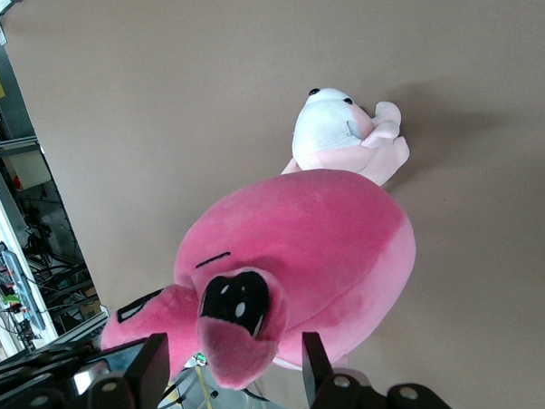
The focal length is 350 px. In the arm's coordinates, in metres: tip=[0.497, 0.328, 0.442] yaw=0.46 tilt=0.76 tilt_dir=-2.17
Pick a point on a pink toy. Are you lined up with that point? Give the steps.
Pink toy: at (298, 253)
Spot straight below the gripper: (234, 346)
Offset right in the image: about -0.006 m (measured in the arm's xy plane; from this camera angle, the point appears right of the landing spot)
Offset up in the image: about 0.019 m
Image right, in the arm's axes = (cos(yaw), sin(yaw)) = (cos(0.46), sin(0.46)) = (0.896, 0.444)
Image up, in the arm's axes = (-sin(yaw), cos(yaw)) = (-0.444, 0.896)
Move = offset right * image right + offset up * image up = -0.006 * (0.896, 0.444) + 0.019 * (-0.444, 0.896) = (-0.014, 0.014) m
Goal = tip + move = (0.497, 0.328) + (-0.014, 0.014) = (0.483, 0.342) m
Length of the move = sqrt((-0.014)^2 + 0.014^2) = 0.01980 m
Lined up (within 0.02 m)? 0.01980 < 0.02, so yes
